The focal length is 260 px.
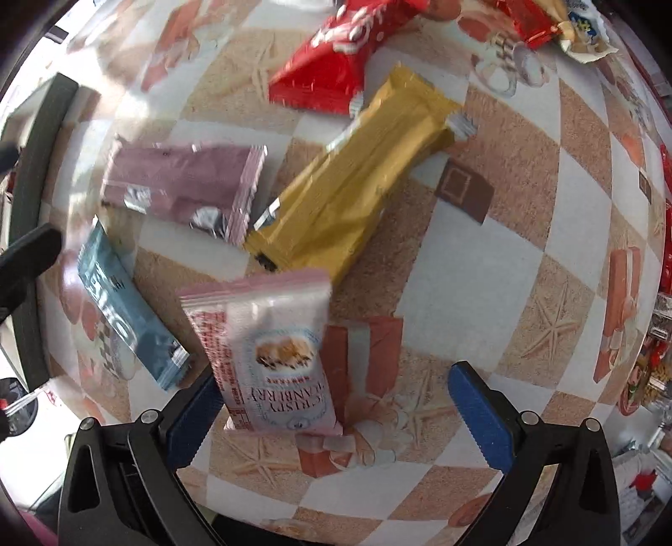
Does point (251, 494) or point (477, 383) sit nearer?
point (477, 383)

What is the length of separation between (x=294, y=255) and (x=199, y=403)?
0.06 metres

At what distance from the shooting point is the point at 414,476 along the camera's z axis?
127mm

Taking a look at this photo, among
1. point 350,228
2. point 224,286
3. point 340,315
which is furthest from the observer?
point 340,315

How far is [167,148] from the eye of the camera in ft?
0.33

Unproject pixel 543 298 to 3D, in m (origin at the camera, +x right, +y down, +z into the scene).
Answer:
(0.112, 0.006, 0.109)

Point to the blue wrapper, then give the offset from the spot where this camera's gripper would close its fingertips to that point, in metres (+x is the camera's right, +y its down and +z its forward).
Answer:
(126,311), offset (-0.109, -0.024, -0.030)

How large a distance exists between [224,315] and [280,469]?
0.12m

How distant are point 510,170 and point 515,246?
0.04 m

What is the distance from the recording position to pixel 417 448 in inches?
4.87

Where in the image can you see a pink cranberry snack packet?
(273, 357)

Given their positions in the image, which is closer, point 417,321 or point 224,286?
point 224,286

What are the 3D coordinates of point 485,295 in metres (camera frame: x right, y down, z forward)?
(0.070, 0.004, 0.109)

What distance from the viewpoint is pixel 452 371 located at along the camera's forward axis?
0.350 feet

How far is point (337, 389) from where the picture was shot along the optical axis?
0.12 metres

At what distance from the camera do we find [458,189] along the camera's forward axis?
0.10 m

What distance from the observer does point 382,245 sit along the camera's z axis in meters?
0.11

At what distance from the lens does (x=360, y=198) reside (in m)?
0.09

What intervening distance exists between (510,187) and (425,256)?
0.196 feet

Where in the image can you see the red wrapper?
[340,51]
